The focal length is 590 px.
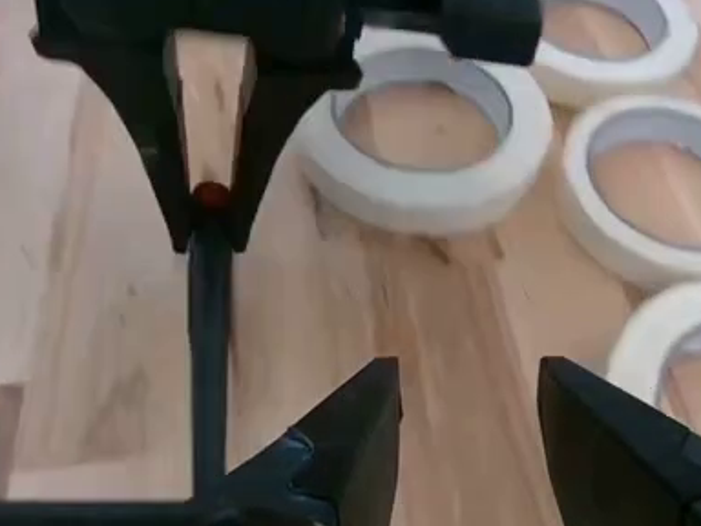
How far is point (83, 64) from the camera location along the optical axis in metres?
0.154

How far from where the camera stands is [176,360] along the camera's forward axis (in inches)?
8.48

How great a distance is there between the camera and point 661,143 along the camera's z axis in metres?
0.269

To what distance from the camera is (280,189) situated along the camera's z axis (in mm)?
259

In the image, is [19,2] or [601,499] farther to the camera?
[19,2]

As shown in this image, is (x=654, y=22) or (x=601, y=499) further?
(x=654, y=22)

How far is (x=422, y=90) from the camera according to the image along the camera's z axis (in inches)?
11.51

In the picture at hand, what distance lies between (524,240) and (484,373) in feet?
0.210

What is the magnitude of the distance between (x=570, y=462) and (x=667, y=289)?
0.163m

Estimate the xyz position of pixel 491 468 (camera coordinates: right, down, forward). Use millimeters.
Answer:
(47, 68, 190)

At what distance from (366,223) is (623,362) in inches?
4.49

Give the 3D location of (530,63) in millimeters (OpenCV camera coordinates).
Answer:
(53, -58, 169)

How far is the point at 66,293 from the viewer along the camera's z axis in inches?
9.14

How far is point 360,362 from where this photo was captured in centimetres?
21.3

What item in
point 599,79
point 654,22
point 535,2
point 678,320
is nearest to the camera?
point 535,2

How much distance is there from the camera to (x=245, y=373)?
0.212m

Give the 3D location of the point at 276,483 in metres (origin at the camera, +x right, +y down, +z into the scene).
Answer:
(-0.007, 0.023, 0.062)

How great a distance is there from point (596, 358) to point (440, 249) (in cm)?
7.4

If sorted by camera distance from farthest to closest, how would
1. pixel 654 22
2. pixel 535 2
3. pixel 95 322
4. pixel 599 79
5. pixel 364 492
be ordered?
pixel 654 22 → pixel 599 79 → pixel 95 322 → pixel 535 2 → pixel 364 492

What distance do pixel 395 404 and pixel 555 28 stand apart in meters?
0.297

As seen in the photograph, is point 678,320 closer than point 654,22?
Yes

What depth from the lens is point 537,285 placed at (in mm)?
229

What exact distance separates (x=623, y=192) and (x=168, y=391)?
20.3cm
